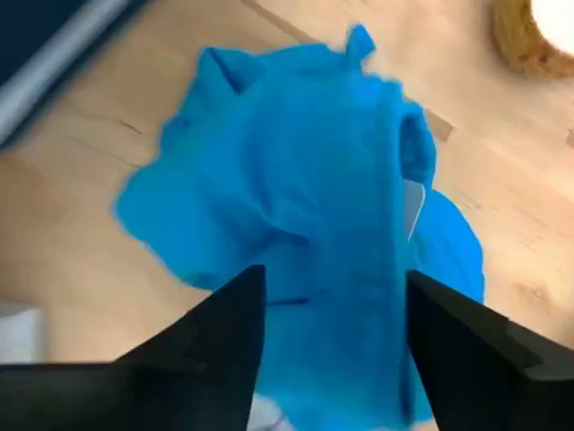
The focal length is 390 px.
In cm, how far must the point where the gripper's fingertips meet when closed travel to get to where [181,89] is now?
13.4

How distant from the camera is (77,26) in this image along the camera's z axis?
176mm

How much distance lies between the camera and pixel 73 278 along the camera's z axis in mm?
195

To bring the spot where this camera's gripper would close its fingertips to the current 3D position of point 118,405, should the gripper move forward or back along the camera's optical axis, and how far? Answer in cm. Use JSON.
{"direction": "back", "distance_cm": 7.3}

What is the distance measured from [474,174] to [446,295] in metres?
0.12

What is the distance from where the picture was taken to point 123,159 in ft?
0.63

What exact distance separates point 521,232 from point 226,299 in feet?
0.56

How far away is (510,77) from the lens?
0.19m

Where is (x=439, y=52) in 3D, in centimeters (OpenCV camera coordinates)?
(7.7, -8.2, 19.1)

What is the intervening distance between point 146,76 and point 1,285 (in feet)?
0.42

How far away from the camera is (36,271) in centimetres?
19.5

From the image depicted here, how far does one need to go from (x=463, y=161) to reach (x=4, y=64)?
0.684ft

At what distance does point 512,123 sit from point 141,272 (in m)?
0.20

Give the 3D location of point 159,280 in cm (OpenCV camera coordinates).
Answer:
(-6.3, 3.2, 19.4)

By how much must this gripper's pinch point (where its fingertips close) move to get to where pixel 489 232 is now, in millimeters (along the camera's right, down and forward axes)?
(87, -11, 81)

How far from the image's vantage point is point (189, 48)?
0.19 metres

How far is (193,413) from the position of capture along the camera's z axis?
0.05m

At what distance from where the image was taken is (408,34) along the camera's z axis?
19.2 centimetres

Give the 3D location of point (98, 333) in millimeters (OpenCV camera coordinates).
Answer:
(-94, 59, 196)

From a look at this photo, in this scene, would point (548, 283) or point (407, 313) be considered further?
point (548, 283)

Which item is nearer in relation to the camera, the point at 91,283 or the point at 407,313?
the point at 407,313

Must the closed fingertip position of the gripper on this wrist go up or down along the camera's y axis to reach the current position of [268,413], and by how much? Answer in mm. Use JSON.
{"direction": "down", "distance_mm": 78}

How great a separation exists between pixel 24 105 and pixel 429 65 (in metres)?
0.20

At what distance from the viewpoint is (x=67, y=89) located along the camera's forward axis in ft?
0.64
